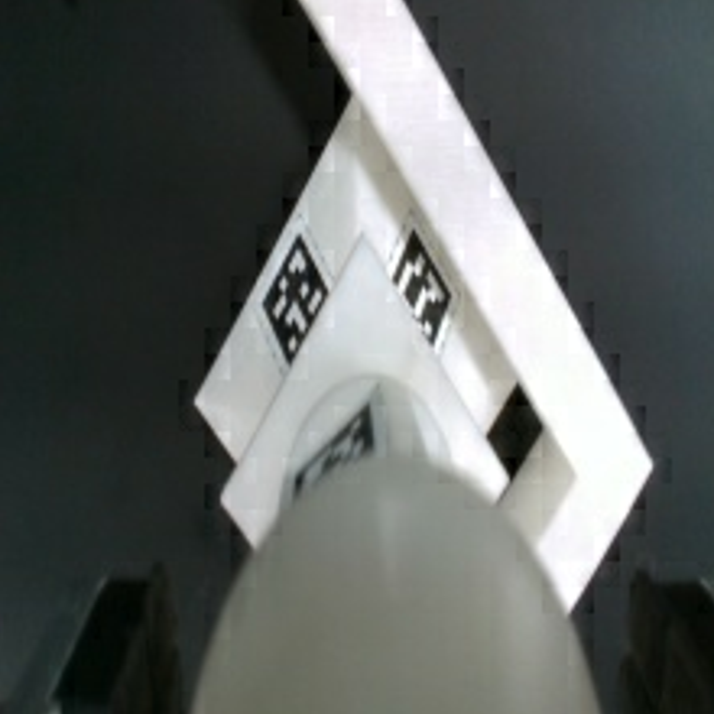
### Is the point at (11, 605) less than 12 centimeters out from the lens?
no

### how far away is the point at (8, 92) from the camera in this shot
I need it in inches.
7.2 inches

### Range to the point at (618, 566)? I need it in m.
0.215 meters

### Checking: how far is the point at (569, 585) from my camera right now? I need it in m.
0.182 meters

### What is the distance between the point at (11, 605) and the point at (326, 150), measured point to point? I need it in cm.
16.4 centimeters

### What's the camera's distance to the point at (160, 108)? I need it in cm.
18.6 centimeters

